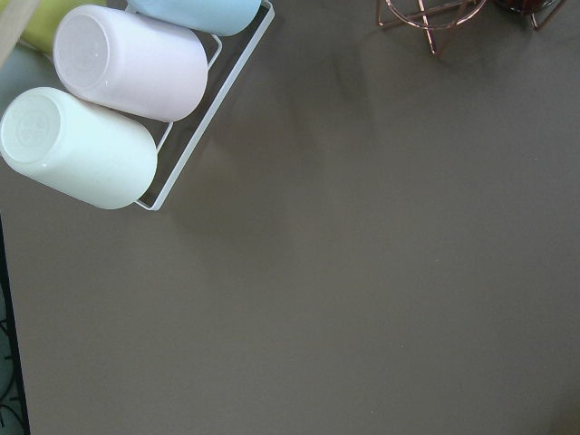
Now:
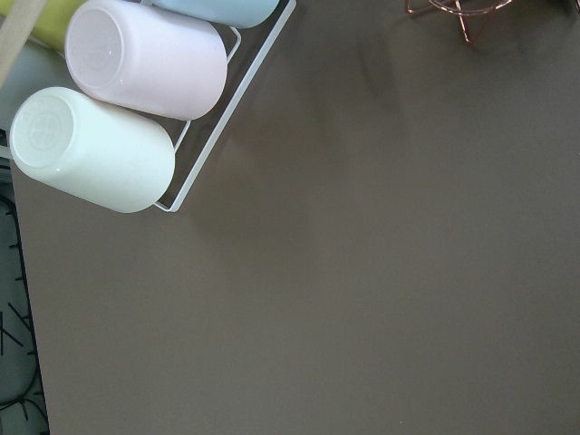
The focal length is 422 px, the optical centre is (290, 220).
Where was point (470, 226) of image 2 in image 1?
[436, 225]
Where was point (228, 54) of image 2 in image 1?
[209, 60]
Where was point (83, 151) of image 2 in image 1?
[69, 148]
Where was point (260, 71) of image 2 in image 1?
[240, 77]
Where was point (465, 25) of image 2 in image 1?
[431, 39]
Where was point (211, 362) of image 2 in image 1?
[190, 355]
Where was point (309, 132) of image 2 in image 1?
[286, 136]
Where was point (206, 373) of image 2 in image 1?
[184, 367]
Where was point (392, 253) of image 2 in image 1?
[363, 250]
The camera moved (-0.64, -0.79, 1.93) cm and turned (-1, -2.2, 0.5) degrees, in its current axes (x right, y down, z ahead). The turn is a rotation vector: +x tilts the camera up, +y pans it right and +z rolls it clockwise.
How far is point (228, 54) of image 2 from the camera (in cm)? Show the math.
Match in image 1: (209, 60)
Lens distortion: small
With the camera's turn undone = (209, 60) rotated by (1, 2.2, -0.5) degrees = (224, 53)
Shift in x = 224 - 228 = -4 px, too small to triangulate
Estimated depth ~ 40.0 cm
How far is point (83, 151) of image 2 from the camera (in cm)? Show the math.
Match in image 1: (69, 148)
Lens distortion: small
With the camera's turn undone = (69, 148) rotated by (1, 2.2, -0.5) degrees = (88, 144)
Shift in y = 144 - 151 = -7 px, too small to triangulate
Estimated depth ~ 25.1 cm
